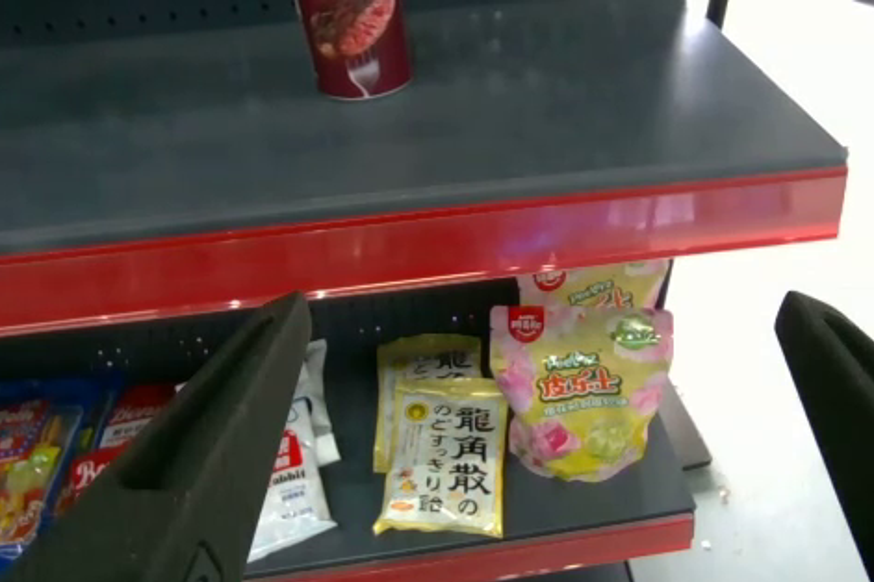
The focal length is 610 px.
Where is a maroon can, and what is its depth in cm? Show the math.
Pixel: (353, 26)
Endpoints: (313, 52), (404, 38)
Size in the image = sqrt((404 - 313)^2 + (52 - 38)^2) = 92 px
True size: about 5.9 cm
Depth = focal length * true size / size in the image = 610 * 5.9 / 92 = 39.1 cm
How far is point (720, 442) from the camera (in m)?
1.321
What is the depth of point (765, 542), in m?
1.169
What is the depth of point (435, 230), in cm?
31.6
